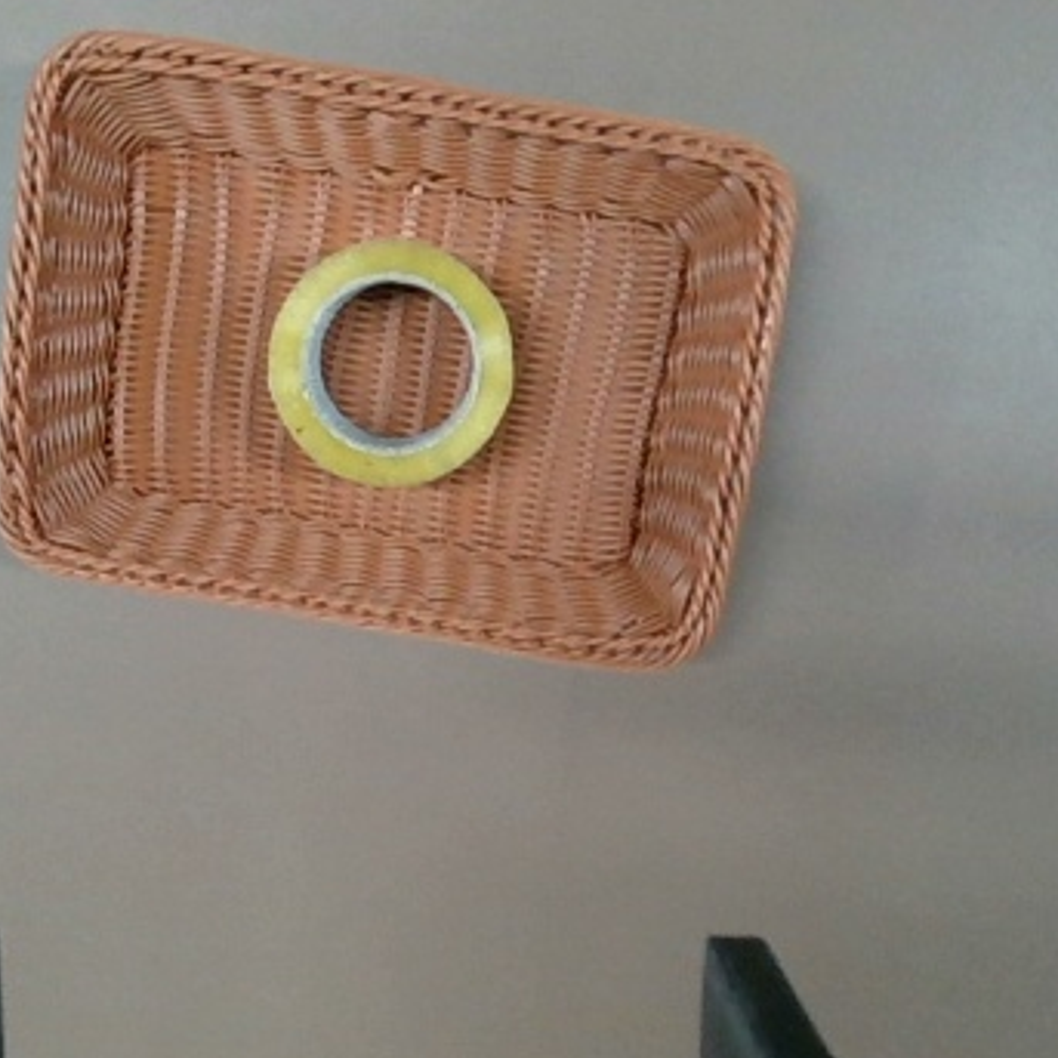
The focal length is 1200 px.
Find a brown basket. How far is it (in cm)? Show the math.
Location: (195, 174)
Edge pixels: (9, 287), (760, 416)
Span in the image = √((760 - 9)² + (416 - 287)²) = 762 px
Real span ≈ 34.5 cm
Distance = focal length · real span / span in the image = 1200 · 34.5 / 762 = 54.3 cm
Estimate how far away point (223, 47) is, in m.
0.52
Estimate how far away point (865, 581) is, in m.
0.62
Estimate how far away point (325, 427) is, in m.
0.56
